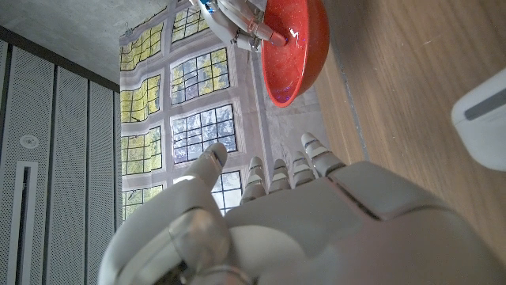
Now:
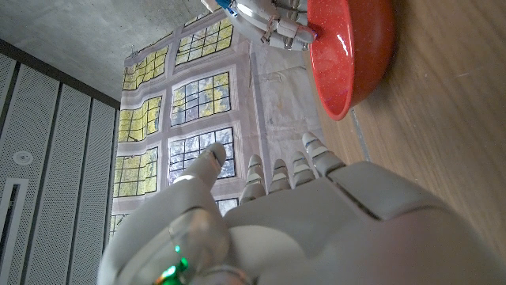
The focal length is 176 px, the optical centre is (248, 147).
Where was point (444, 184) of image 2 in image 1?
[412, 137]
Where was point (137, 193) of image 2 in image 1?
[144, 170]
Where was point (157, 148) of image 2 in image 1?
[160, 127]
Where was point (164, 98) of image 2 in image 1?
[162, 77]
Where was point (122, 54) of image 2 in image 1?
[115, 32]
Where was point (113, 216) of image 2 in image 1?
[123, 192]
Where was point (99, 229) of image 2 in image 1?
[109, 207]
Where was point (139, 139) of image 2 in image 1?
[141, 119]
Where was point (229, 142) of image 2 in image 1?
[230, 119]
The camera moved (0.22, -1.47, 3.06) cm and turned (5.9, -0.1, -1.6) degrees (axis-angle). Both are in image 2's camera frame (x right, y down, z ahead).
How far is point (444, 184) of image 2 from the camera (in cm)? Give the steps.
Same point in image 1: (412, 137)
Lens distortion: small
Corrected for the turn = (412, 137) rotated by (-5.9, 0.1, 1.6) degrees = (413, 160)
Disparity in x = 413 - 444 = -31 px
Pixels from centre = 413 - 248 = 165 px
Depth = (focal length * move right - pixels from centre * move ahead) / disparity = (176 * 0.22 - 165 * 3.06) / (-31) = (38.72 - 504.9) / (-31) = -466.18 / (-31) = 15.0 cm
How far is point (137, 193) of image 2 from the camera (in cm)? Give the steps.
Same point in image 1: (144, 170)
Lens distortion: small
Corrected for the turn = (144, 170) rotated by (-5.9, 0.1, 1.6) degrees = (142, 186)
Disparity in y = 186 - 193 = -7 px, too small to triangulate
Estimated depth ~ 72.7 cm
